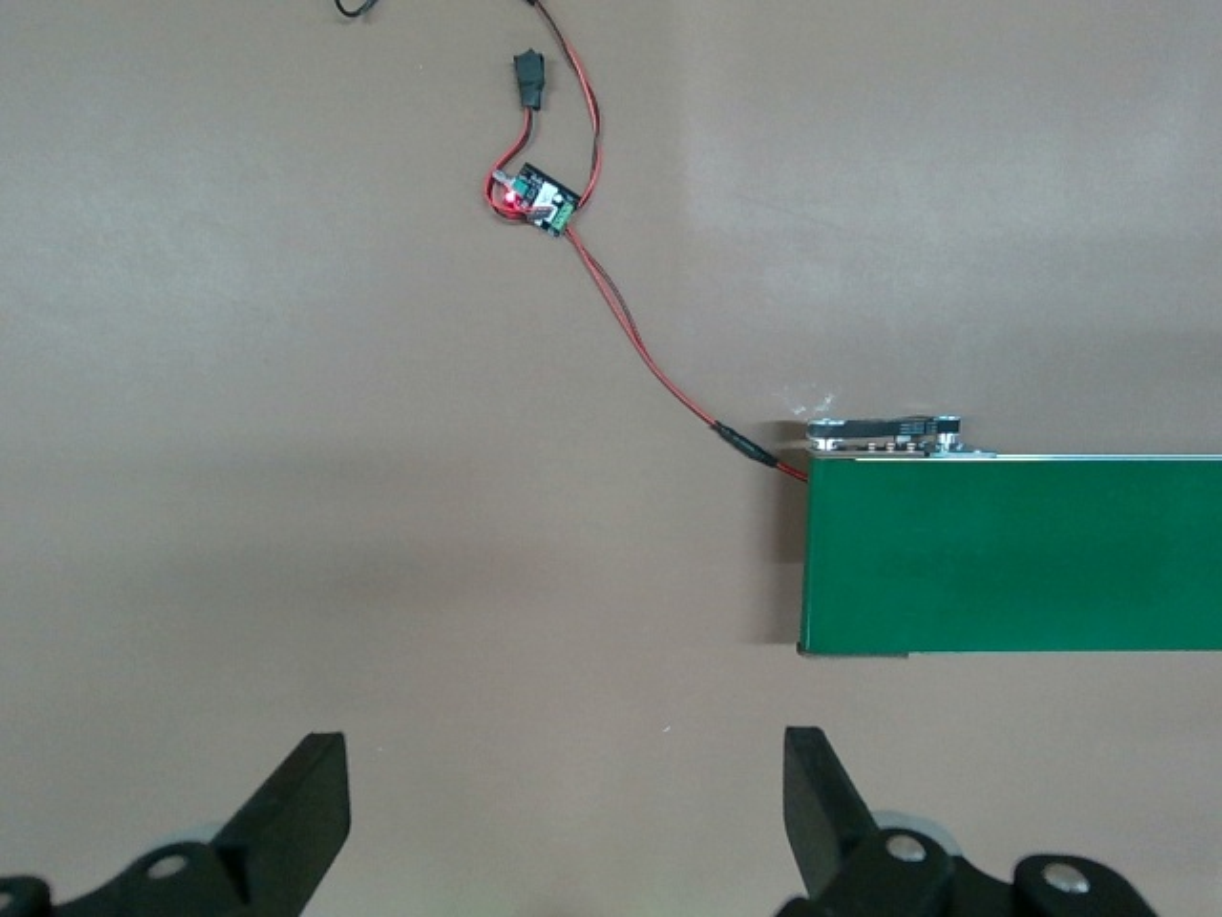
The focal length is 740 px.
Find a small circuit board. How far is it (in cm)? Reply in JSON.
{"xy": [548, 201], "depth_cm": 55.1}
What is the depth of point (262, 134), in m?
0.551
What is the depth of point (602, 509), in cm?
60.6
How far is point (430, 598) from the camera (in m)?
0.619
